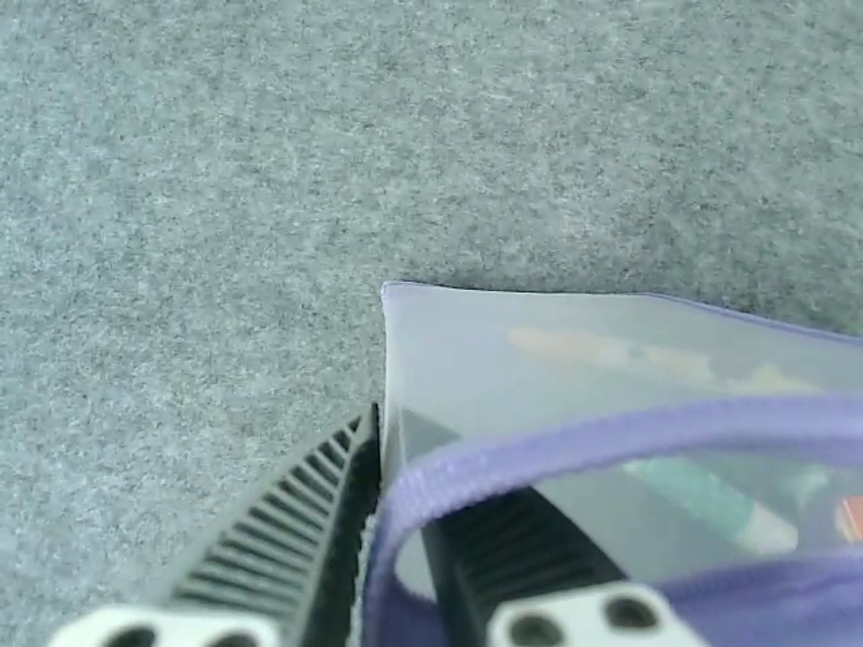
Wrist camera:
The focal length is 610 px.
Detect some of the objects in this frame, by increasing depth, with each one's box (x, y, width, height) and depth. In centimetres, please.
1. teal and white marker: [623, 457, 175, 98]; 24.6 cm
2. beige pen: [507, 328, 314, 67]; 26.2 cm

